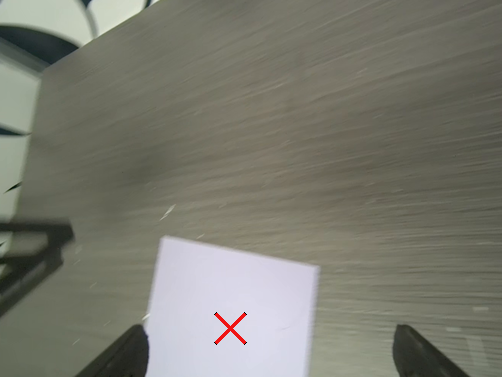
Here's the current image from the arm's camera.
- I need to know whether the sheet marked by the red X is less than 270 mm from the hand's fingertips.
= yes
